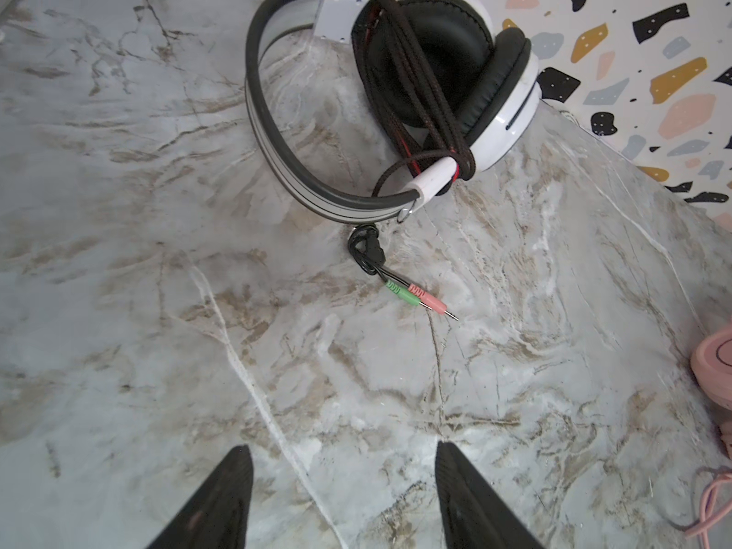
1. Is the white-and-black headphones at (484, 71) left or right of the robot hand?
right
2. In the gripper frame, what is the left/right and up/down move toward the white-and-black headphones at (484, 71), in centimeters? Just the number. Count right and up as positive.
10.0, 11.8
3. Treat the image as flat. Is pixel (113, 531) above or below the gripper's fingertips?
below
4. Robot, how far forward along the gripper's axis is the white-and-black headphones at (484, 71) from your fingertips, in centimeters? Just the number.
19.1
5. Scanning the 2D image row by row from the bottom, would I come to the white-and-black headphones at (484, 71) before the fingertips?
no
